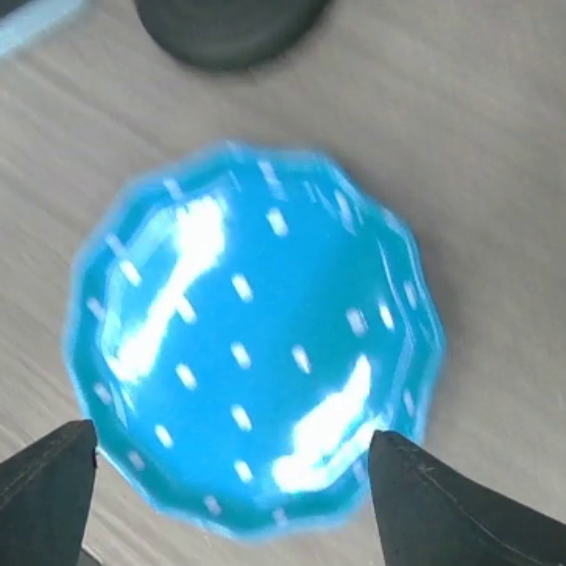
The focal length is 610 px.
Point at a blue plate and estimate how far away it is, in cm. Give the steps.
Position in the image: (254, 321)
Edges: (123, 473), (377, 203)
Span in pixels = √((377 - 123)² + (473 - 203)²) = 371 px
Physical span ≈ 19.3 cm
Distance = focal length · physical span / span in pixels = 610 · 19.3 / 371 = 31.7 cm
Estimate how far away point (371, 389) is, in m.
0.303
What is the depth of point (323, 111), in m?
0.305
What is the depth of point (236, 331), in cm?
32.2
